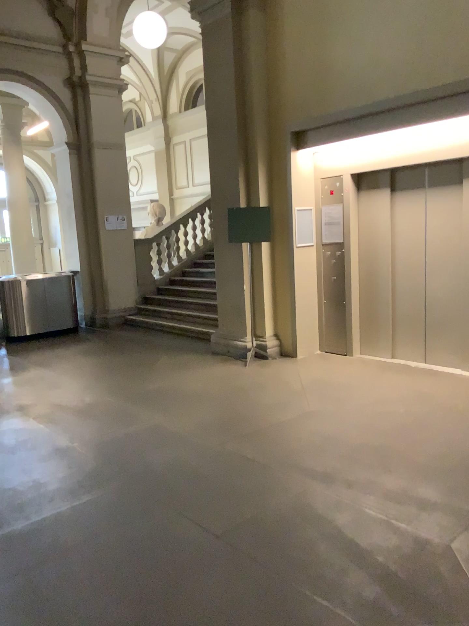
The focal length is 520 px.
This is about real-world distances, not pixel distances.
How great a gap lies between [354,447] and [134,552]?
1.71 meters

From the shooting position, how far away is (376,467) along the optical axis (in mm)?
3270

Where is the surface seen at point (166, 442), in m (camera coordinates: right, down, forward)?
(-0.50, 1.01, 3.84)

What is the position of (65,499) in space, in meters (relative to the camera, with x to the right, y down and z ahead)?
(-0.99, 1.14, 3.07)

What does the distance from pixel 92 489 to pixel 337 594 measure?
5.39 feet

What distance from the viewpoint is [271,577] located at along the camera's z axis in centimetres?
229

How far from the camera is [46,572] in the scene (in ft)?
7.84

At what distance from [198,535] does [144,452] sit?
115 cm

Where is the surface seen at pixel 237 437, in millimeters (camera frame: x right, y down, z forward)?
(26, 982, 3873)

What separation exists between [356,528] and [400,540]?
0.22 metres

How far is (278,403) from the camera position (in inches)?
180

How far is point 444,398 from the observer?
4.46 m

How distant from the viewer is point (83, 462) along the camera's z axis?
3.56 metres

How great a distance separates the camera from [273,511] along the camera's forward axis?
282cm

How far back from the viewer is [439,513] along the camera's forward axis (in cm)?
270

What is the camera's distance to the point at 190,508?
2.89m
